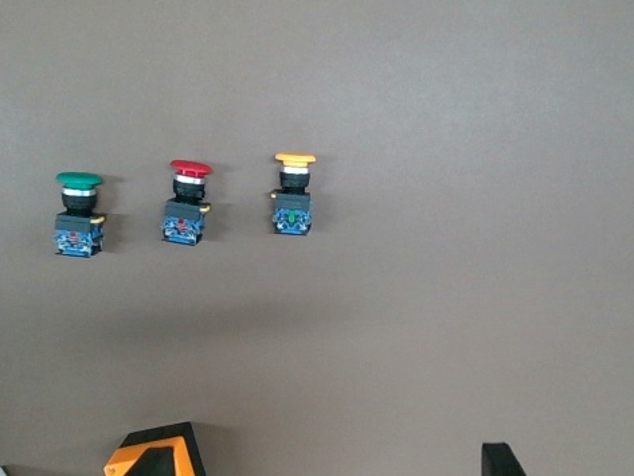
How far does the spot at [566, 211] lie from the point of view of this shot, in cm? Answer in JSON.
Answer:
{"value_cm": 52.9}
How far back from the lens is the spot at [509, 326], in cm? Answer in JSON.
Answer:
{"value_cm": 55.0}
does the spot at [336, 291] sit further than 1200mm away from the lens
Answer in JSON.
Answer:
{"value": false}
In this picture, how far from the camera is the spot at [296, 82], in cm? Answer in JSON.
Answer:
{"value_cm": 51.5}
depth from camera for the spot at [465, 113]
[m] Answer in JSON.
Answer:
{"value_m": 0.515}
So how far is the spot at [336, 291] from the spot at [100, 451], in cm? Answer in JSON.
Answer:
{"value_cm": 31.7}
